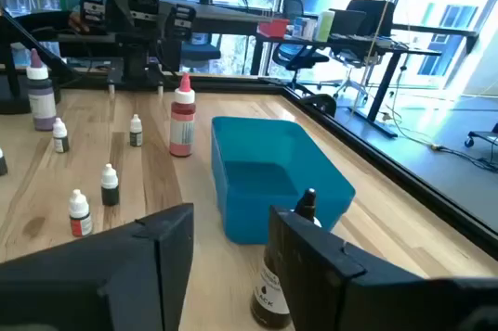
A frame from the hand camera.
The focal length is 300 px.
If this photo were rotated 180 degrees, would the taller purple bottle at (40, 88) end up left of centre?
no
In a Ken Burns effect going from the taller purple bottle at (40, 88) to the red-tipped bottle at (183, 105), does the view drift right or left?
right
